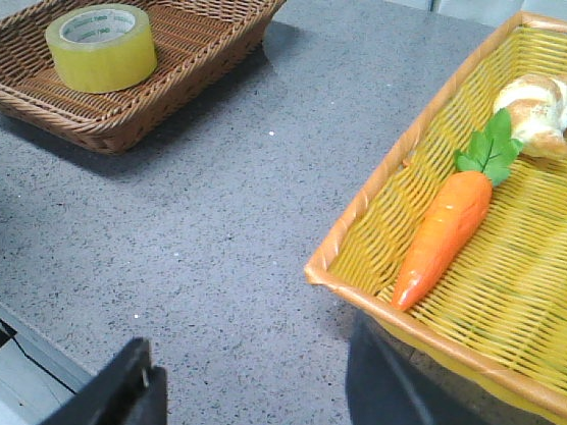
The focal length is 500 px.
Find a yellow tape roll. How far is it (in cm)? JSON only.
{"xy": [101, 48], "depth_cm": 50.8}
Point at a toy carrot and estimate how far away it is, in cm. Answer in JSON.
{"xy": [455, 214], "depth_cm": 37.0}
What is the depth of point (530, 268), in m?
0.375
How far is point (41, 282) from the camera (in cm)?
39.3
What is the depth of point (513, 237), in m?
0.396
